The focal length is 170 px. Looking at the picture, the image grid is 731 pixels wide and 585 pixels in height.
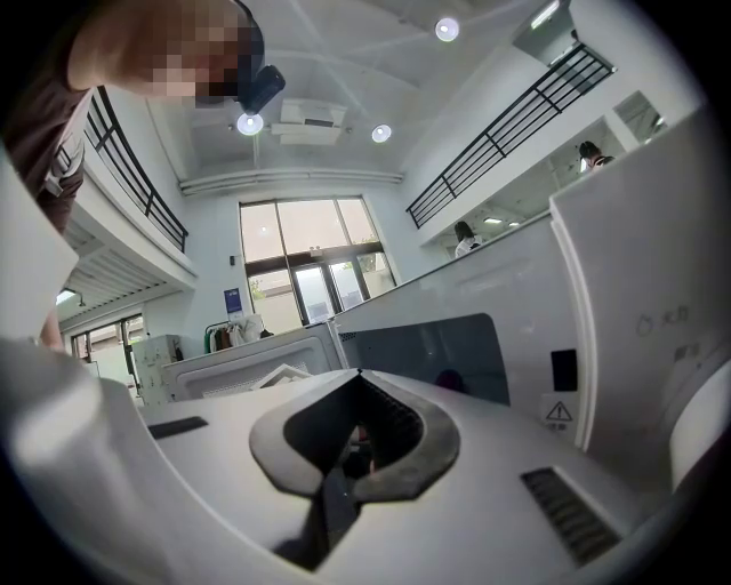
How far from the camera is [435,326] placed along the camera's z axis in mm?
419

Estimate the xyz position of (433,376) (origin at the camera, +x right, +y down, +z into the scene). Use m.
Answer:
(0.168, 0.207, 0.375)

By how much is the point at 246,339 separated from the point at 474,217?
6.079m

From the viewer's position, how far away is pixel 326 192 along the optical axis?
4.734 metres

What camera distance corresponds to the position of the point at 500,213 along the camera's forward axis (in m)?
4.200

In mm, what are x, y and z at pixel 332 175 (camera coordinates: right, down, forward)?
(-860, -3253, 4343)

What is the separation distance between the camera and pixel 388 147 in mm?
4527

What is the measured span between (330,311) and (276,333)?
131.3 cm

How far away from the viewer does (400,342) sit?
38.5 centimetres

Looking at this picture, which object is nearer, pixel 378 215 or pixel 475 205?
pixel 475 205

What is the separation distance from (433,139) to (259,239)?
5334 millimetres

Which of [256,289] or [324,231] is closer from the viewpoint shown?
[256,289]

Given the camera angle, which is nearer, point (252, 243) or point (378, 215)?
point (252, 243)

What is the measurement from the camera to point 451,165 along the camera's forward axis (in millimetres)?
3505

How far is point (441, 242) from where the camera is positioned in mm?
5532

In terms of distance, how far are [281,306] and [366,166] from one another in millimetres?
4991

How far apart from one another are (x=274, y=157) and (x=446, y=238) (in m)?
5.762

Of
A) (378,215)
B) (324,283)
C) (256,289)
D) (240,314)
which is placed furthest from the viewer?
(378,215)

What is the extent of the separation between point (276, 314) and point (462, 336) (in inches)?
151.84

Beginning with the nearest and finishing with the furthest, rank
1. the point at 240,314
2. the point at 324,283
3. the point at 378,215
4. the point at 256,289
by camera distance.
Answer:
1. the point at 240,314
2. the point at 256,289
3. the point at 324,283
4. the point at 378,215

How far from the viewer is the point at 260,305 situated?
136.50 inches

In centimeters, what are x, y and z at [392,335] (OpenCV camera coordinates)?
(6.5, 10.1, 38.0)

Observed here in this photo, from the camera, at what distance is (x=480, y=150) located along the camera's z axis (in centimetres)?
279.3
